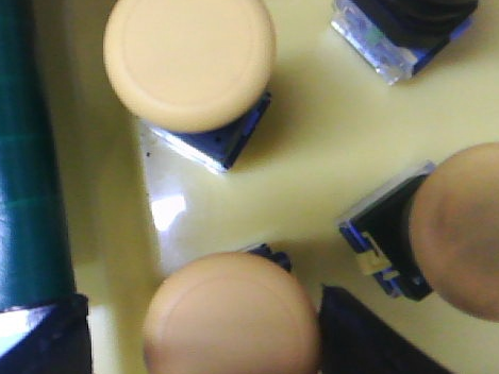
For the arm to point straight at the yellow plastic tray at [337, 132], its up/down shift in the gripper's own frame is 2.3 centimeters up.
